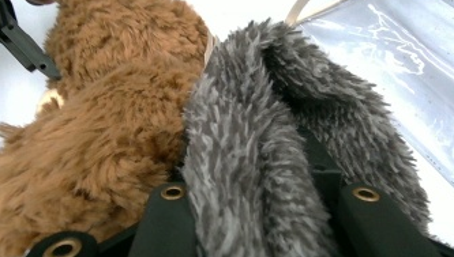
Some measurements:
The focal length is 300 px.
Let me know the depth of the grey furry cloth at (260, 144).
(a) 7.7cm
(b) 4.0cm
(c) 2.0cm
(d) 14.8cm
Answer: (a) 7.7cm
What is the depth value of the bear at (102, 129)?
(a) 11.4cm
(b) 23.6cm
(c) 5.5cm
Answer: (a) 11.4cm
Depth order question: does the spot at pixel (10, 63) come after the spot at pixel (304, 181) going away from the camera?
(a) Yes
(b) No
Answer: (a) Yes
Please tell me the depth of the spot at pixel (231, 156) as seen from the camera.
(a) 14.4cm
(b) 3.3cm
(c) 6.9cm
Answer: (c) 6.9cm
From this vantage point, how far off is the spot at pixel (173, 84)?
(a) 13.2cm
(b) 18.7cm
Answer: (a) 13.2cm
Camera distance of the spot at pixel (244, 127)?
(a) 7.3cm
(b) 14.7cm
(c) 29.2cm
Answer: (a) 7.3cm
Compute the norm of the vector from the bear at (102, 129) to the grey furry cloth at (260, 144).
(a) 14.4cm
(b) 6.8cm
Answer: (b) 6.8cm
